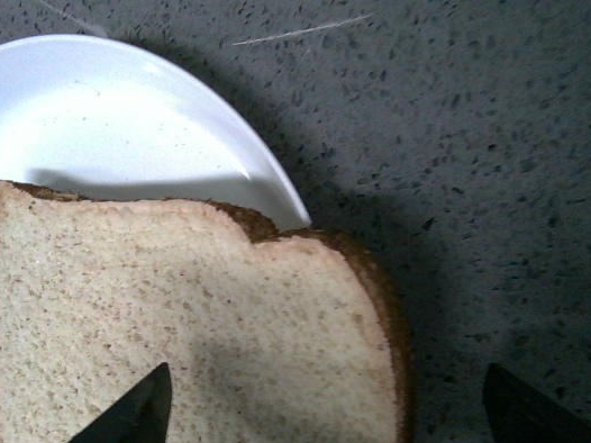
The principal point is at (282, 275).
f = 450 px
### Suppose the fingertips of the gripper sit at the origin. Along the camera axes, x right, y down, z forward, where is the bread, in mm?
(-8, -9, -1)

